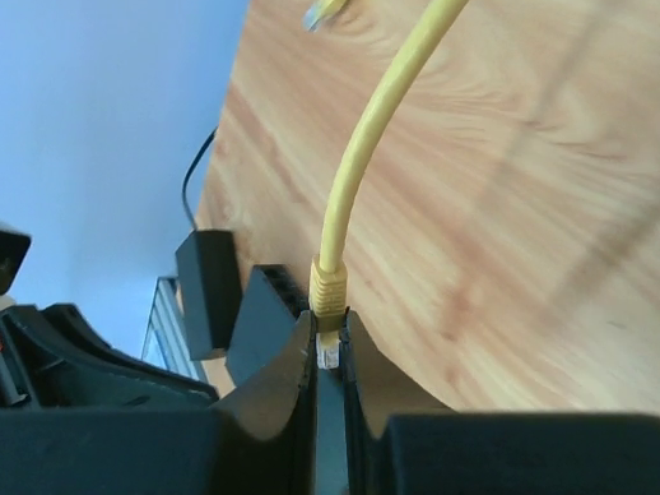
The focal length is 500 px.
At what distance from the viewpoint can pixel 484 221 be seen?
0.725 ft

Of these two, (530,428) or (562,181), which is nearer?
(530,428)

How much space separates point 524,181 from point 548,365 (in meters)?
0.075

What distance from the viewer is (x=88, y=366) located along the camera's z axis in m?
0.264

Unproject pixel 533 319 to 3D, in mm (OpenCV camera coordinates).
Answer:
(84, 30, 201)

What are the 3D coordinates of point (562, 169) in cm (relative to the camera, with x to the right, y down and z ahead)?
(9.0, -3.0, 19.1)

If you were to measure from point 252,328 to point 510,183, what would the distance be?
216 mm

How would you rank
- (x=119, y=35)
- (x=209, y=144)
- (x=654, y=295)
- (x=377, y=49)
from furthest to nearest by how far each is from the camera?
(x=209, y=144)
(x=119, y=35)
(x=377, y=49)
(x=654, y=295)

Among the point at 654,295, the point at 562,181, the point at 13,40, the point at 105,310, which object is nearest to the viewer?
the point at 654,295

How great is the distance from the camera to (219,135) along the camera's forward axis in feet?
1.535

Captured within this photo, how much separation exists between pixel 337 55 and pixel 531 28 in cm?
14.1

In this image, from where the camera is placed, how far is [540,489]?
31 mm

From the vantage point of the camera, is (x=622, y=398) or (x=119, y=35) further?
(x=119, y=35)

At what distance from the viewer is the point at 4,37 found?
39.9 cm

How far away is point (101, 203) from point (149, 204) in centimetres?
5.0

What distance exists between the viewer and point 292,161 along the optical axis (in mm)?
358

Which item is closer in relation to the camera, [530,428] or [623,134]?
[530,428]

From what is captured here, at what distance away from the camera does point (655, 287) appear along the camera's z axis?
0.534 ft

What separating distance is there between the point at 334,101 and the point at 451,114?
10.1 cm

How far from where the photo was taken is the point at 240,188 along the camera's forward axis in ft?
1.413

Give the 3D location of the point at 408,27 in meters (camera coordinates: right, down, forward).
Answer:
(0.041, -0.116, 0.261)

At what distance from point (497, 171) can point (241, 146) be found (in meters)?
0.267

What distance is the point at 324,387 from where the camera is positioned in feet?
0.923
